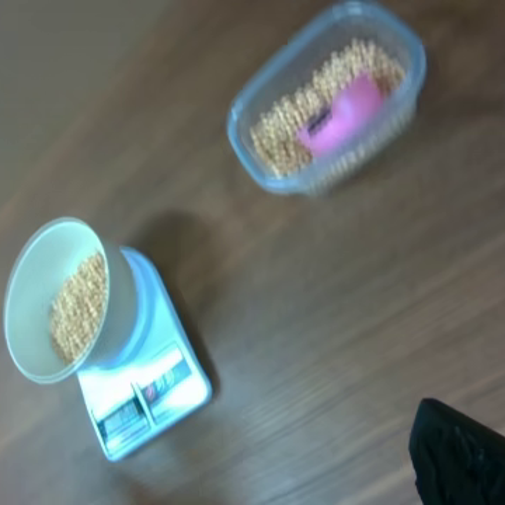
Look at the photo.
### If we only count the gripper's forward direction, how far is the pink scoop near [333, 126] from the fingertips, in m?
Approximately 0.289 m.

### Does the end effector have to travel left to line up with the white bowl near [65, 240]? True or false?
True

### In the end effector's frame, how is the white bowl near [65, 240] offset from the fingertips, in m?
Measured from the fingertips in the end effector's frame, the white bowl near [65, 240] lies 0.146 m to the left, 0.129 m down and 0.395 m forward.

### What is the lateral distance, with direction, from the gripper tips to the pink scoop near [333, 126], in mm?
106 mm to the right, more or less.

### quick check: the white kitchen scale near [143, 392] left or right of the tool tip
Going by the photo, left.

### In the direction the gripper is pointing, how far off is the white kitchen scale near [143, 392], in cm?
It's 29.8 cm.

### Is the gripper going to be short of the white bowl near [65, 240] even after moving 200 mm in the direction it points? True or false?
True

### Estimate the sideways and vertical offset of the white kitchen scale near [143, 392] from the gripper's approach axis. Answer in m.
The gripper should go 0.054 m to the left and 0.258 m down.

